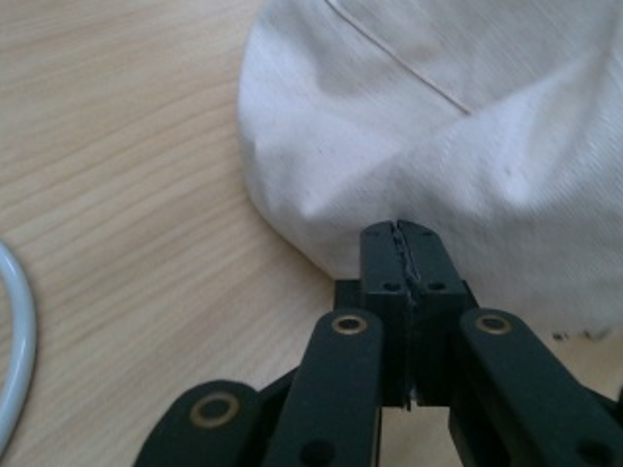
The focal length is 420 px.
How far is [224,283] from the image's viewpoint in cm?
14.7

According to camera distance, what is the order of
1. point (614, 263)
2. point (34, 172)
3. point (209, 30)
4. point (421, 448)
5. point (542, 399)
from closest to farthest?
point (542, 399), point (614, 263), point (421, 448), point (34, 172), point (209, 30)

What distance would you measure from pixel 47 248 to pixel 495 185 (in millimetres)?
149

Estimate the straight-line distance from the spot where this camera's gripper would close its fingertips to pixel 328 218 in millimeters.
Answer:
19

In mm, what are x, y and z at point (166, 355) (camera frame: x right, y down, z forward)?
(-44, 38, 135)

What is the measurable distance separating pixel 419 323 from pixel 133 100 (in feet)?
0.561

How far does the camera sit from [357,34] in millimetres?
154

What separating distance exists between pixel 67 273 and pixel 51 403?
4.3cm

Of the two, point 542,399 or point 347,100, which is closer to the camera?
point 542,399

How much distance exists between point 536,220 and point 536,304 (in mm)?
21

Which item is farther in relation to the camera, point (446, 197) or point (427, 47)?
point (427, 47)

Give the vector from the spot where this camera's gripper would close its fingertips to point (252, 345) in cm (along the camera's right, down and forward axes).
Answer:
(-3.9, 2.8, 2.3)

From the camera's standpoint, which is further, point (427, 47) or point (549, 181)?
point (427, 47)

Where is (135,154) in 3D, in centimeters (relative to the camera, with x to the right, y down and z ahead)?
(-7.1, -3.2, 17.8)

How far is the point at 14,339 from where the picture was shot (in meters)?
0.135

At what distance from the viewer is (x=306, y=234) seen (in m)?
0.122

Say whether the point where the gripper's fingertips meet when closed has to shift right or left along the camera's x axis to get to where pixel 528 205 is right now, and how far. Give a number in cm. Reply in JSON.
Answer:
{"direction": "right", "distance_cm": 3.4}

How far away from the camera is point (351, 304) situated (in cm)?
8.8

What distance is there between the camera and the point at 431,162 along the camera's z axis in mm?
94

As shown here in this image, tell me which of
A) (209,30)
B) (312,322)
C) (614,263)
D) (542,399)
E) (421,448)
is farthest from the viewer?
(209,30)

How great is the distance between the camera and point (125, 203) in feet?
0.542

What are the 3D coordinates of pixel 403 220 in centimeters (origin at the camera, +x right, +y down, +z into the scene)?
(2.4, -0.3, 10.6)

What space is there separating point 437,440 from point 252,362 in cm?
5.9

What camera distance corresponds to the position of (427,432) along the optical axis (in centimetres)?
12.0

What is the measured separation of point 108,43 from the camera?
21.6cm

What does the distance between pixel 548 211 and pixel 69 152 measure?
0.177 metres

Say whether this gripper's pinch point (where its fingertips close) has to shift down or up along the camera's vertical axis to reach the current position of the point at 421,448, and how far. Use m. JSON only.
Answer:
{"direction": "down", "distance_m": 0.054}
